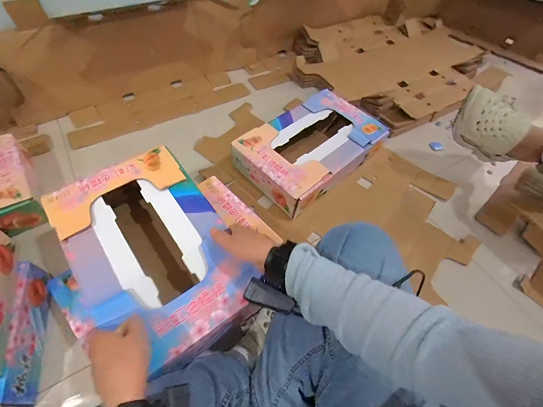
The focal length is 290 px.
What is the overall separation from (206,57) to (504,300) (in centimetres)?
120.9

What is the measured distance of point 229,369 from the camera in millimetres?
468

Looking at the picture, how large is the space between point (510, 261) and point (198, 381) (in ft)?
2.738

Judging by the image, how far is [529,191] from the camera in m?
0.815

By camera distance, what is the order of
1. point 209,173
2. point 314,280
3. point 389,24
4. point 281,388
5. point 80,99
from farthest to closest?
point 389,24 → point 80,99 → point 209,173 → point 281,388 → point 314,280

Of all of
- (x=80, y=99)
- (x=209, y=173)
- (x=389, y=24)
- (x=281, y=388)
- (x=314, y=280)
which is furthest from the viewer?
(x=389, y=24)

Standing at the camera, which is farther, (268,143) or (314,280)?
(268,143)

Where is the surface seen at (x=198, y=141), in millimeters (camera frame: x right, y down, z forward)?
(-232, -198, 922)

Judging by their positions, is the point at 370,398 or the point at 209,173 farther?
the point at 209,173

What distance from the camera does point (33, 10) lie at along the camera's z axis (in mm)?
746

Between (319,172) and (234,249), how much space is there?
0.380m

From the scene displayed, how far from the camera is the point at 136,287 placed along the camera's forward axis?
457 mm

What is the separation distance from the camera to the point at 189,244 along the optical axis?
50.8 centimetres

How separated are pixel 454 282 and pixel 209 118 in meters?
0.846

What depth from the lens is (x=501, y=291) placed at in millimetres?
698

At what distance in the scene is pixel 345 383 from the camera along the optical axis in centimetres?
41.3

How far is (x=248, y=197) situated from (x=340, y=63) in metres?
0.766

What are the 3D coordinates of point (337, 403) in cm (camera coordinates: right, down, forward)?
(9.3, 28.5, 41.3)

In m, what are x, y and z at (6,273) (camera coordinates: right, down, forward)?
(-0.477, 0.125, 0.521)

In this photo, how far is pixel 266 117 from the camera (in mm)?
1024

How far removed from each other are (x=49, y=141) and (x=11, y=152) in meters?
0.186

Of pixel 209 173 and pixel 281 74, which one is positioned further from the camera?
pixel 281 74

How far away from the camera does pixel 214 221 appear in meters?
0.528
